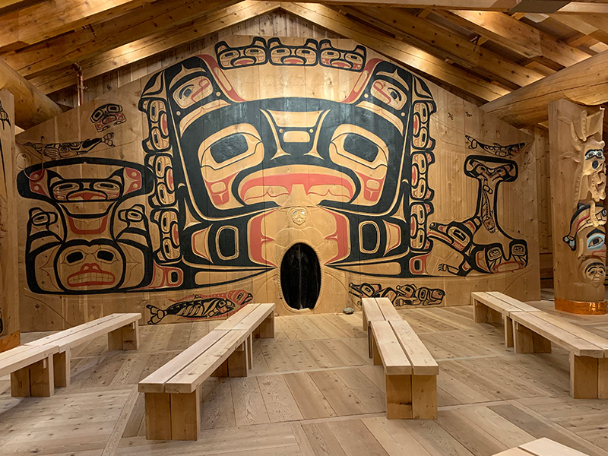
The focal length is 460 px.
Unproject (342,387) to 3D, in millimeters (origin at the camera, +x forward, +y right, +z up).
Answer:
(3421, 284, -1186)

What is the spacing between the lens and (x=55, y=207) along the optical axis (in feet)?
19.3

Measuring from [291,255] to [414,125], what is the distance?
2.63 meters

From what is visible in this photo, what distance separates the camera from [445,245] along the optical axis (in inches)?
267

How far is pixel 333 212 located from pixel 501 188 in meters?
2.60

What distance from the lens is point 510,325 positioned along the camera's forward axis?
4.49 metres

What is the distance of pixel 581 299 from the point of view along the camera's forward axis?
5.79 metres

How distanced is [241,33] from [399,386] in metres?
5.87

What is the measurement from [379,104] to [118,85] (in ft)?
12.8

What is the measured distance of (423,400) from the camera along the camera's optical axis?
282 centimetres

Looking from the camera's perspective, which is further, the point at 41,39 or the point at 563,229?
the point at 563,229

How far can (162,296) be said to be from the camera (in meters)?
6.09

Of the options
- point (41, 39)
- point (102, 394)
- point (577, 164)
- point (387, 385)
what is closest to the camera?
point (387, 385)

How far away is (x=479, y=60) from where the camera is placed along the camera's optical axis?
260 inches

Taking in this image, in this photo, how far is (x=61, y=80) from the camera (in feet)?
20.8

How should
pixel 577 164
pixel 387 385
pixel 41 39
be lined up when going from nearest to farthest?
pixel 387 385, pixel 41 39, pixel 577 164

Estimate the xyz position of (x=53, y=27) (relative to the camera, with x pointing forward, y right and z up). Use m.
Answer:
(4.55, -2.49, 1.99)

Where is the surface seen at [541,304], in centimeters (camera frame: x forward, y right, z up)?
(663, 338, -109)

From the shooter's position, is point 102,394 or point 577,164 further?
point 577,164

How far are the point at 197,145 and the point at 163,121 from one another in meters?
0.54

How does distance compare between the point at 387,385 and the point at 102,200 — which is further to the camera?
the point at 102,200

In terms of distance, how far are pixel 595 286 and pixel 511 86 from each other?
324 cm

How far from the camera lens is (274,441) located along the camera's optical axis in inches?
102
